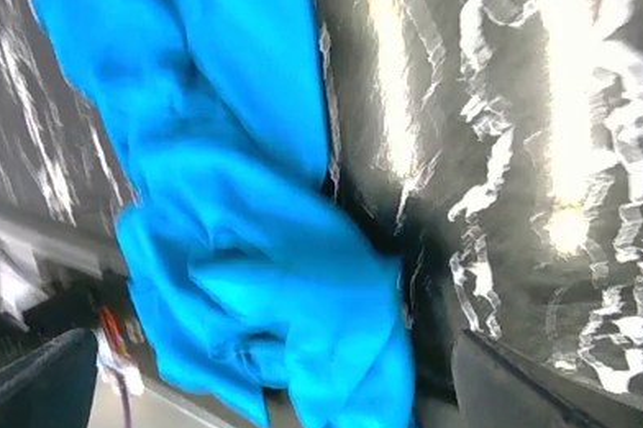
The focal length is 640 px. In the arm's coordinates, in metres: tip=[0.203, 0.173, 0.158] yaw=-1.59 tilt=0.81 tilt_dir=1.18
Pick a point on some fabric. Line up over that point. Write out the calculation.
Fabric: at (173, 2)
Where the gripper would land: (561, 138)
Offset right in the picture ≈ -0.216 m
Offset up in the picture ≈ 0.017 m
Picture right, in the arm's axes = (cos(yaw), sin(yaw)) = (cos(-1.59), sin(-1.59)) = (-0.019, -1.000)
Picture up, in the arm's axes = (-sin(yaw), cos(yaw)) = (1.000, -0.019)
Move = offset right × picture right + offset up × picture up = -0.216 × (-0.019, -1.000) + 0.017 × (1.000, -0.019) = (0.021, 0.216) m
Goal = tip + move = (0.203, 0.173) + (0.021, 0.216) = (0.224, 0.389) m
Distance to move = √(0.021² + 0.216²) = 0.217 m
Already lined up (within 0.02 m)? 0.217 ≥ 0.02, so no
